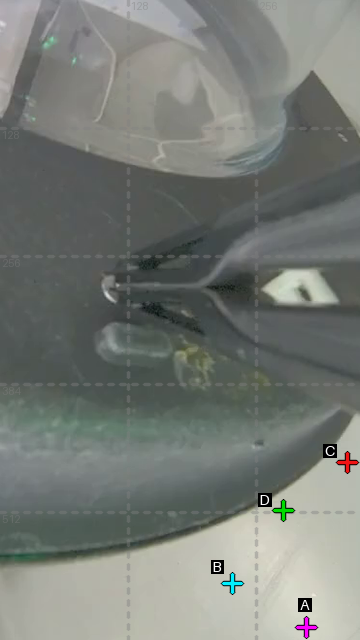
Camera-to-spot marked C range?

25.8 inches.

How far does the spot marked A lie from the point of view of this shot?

28.8 inches.

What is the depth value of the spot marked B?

32.2 inches.

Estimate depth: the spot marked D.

28.8 inches.

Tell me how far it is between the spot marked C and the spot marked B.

12.5 inches.

